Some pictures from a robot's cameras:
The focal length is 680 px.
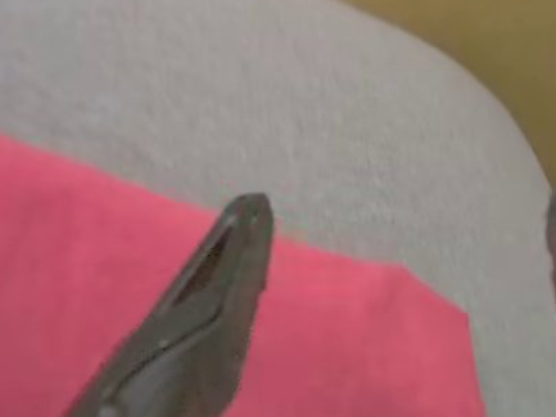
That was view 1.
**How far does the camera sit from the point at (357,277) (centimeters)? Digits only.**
18.6

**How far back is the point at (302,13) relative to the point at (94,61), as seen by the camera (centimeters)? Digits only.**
8.5

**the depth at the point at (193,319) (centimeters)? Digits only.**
8.6

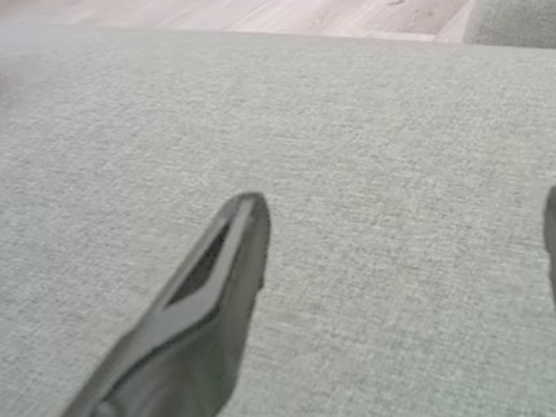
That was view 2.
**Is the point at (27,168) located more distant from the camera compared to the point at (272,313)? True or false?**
True

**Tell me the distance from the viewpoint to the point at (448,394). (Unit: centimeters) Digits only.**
16.2

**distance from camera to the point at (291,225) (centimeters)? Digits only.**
22.8

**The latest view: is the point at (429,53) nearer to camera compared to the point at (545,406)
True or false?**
False

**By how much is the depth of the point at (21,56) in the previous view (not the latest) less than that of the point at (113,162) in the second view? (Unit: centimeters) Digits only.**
6.7

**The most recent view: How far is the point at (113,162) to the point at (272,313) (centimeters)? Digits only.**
12.4

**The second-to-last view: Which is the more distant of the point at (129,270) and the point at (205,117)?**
point at (205,117)

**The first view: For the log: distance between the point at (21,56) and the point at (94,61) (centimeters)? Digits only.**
2.3

